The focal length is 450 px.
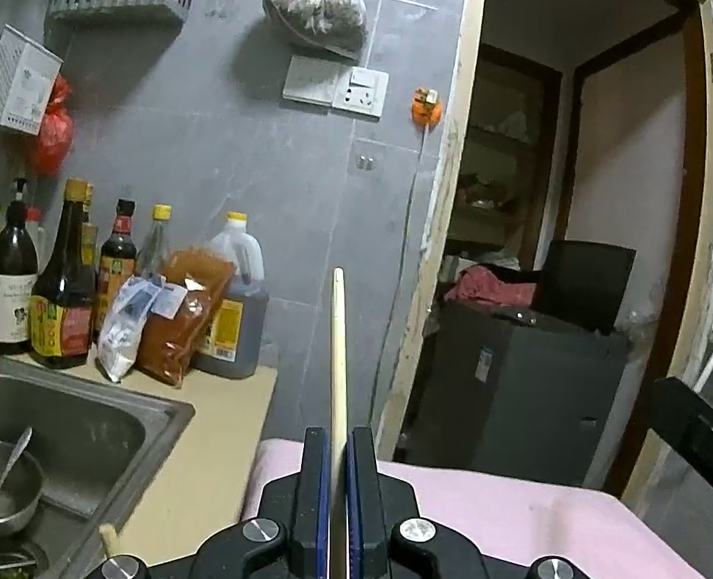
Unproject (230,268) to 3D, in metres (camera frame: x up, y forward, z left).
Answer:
(0.033, 0.648, 0.186)

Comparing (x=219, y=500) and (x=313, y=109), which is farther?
(x=313, y=109)

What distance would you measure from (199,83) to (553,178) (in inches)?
69.23

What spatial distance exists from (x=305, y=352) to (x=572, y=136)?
5.800 feet

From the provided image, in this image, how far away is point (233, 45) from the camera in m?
0.695

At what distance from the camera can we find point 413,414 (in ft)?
5.727

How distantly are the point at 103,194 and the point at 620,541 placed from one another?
0.930 meters

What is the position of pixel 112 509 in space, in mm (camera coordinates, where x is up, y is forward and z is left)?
(-177, 295, 198)

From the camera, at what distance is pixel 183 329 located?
1.980 ft

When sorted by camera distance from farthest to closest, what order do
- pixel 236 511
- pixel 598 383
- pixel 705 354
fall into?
pixel 598 383
pixel 705 354
pixel 236 511

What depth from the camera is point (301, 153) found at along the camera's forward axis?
732 millimetres

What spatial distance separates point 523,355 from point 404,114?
75.7cm

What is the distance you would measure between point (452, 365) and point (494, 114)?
1313 millimetres

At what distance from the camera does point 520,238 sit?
6.849ft

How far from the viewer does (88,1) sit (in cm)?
55.8

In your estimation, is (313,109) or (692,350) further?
(692,350)

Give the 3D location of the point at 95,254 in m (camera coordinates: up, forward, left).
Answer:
(0.063, 0.626, 0.410)

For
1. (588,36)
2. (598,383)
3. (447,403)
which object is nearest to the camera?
(598,383)

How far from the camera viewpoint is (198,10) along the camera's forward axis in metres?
0.680

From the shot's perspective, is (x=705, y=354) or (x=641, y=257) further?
(x=641, y=257)

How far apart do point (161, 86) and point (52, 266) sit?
1.240 feet

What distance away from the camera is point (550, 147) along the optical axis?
6.459 ft

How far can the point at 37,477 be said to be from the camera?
0.418 metres
